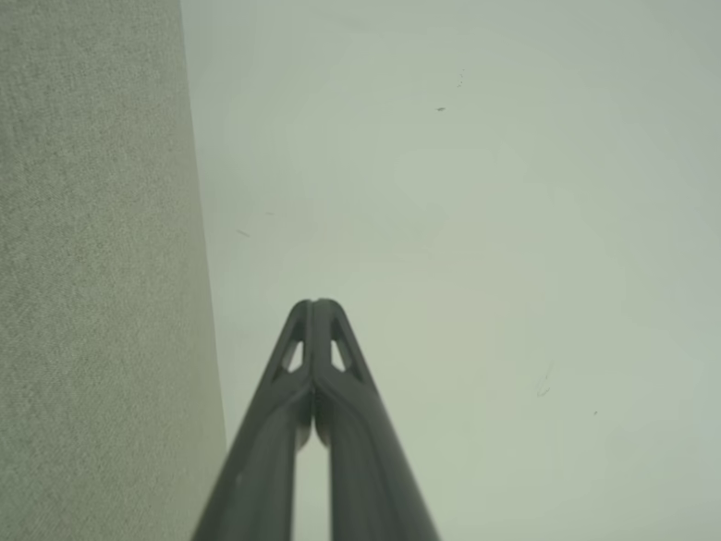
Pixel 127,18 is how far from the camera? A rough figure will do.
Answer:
It's about 182 millimeters away.
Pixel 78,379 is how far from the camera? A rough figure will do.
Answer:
It's about 172 millimeters away.
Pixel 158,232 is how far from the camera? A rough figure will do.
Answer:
It's about 236 millimeters away.
